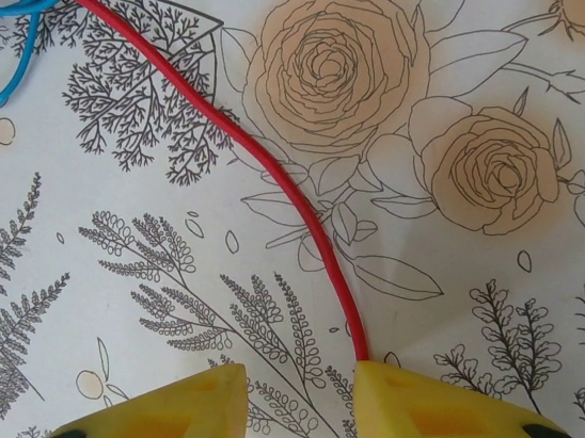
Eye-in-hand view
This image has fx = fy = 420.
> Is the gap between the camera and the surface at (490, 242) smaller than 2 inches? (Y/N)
N
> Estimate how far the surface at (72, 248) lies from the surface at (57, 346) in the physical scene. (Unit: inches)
Approximately 1.1 inches.
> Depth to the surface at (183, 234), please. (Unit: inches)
I'd estimate 4.1 inches.
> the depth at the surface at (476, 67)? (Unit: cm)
8.8 centimeters.
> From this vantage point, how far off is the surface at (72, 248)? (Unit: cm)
That's 11.1 centimeters.
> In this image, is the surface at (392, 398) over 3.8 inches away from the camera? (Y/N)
N
